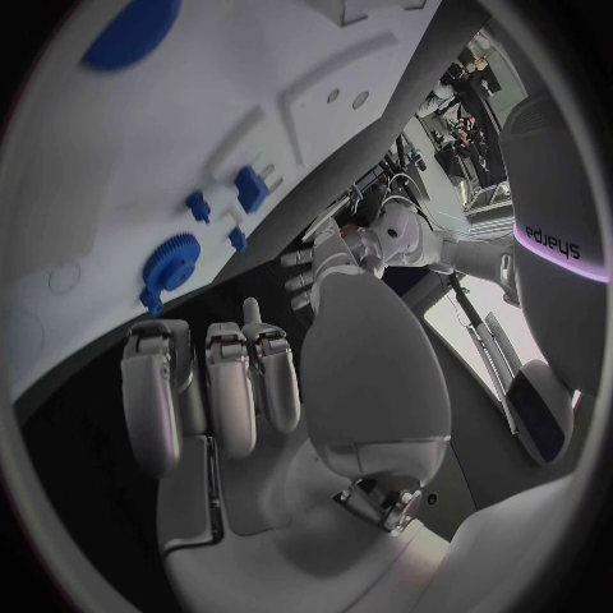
camera-to-spot at pixel (158,273) distance ... 11.7 centimetres.
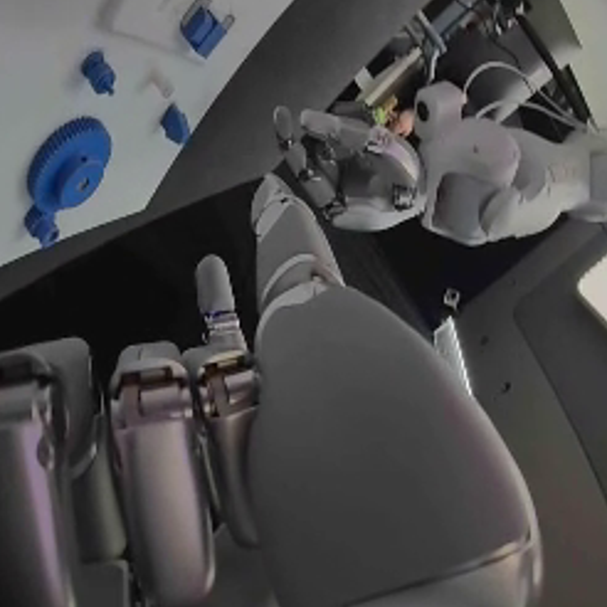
camera-to-spot at pixel (122,132) distance ... 21.5 centimetres.
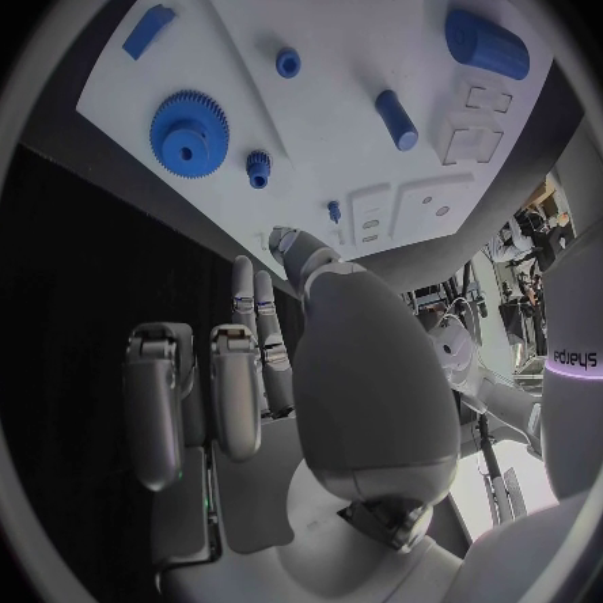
camera-to-spot at pixel (194,131) distance ... 8.9 centimetres.
